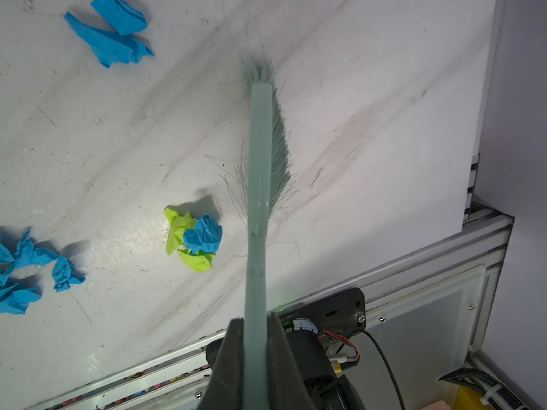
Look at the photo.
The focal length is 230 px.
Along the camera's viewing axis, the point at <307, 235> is two hundred forty-two millimetres out.
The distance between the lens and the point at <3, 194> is one hundred forty-eight millimetres.
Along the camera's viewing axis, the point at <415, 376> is four hundred eighteen millimetres out.
